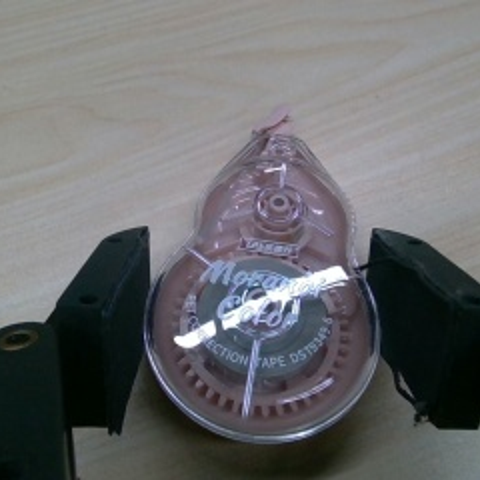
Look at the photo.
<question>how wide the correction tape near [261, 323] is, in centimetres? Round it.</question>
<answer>Best guess: 4 cm.</answer>
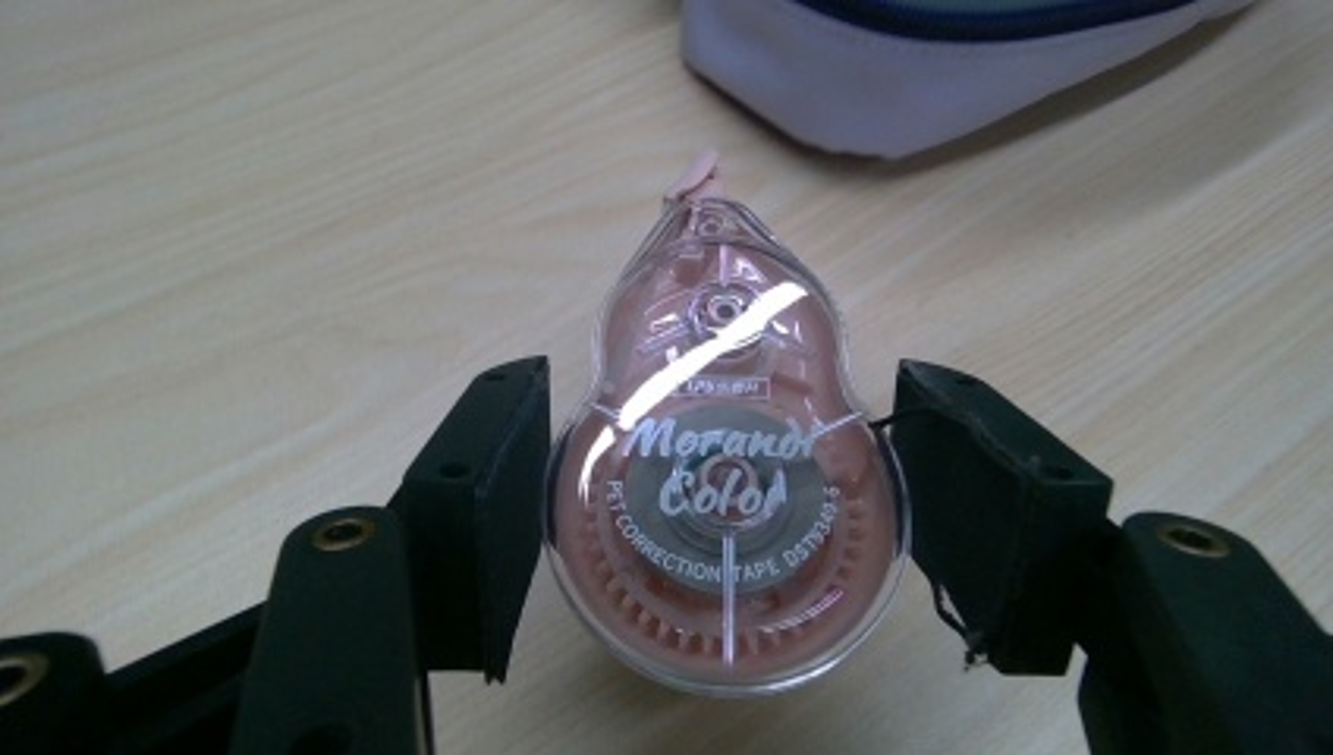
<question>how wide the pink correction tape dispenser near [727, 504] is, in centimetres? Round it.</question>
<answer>Best guess: 5 cm.</answer>
